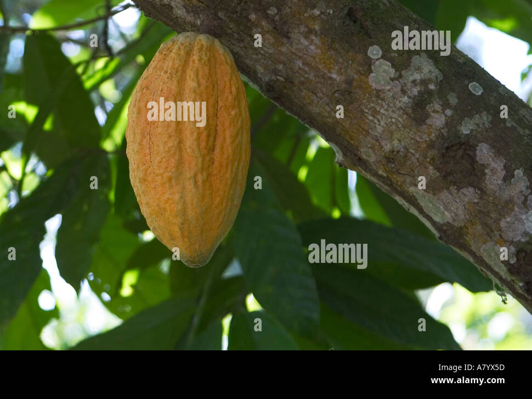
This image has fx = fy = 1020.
> 5 in of clearance, enough for the ripe yellow cacao pod at (190, 145)? True or false?
true
> Can u tell how long the ripe yellow cacao pod at (190, 145) is
Roughly 6.0 in at its longest.
> What's the distance to the ripe yellow cacao pod at (190, 145) from the camera position?
Maybe 25.8 in.
> Estimate how far from the lens the small branch at (22, 27) is.
41.5 in.
